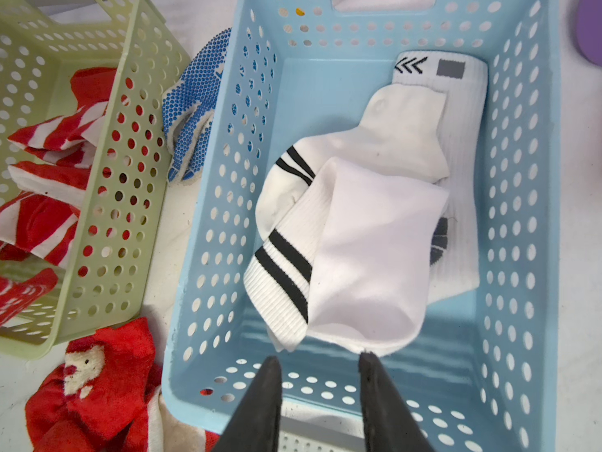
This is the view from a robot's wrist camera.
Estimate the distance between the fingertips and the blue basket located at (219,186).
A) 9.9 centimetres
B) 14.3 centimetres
B) 14.3 centimetres

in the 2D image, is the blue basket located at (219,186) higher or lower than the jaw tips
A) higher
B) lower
A) higher

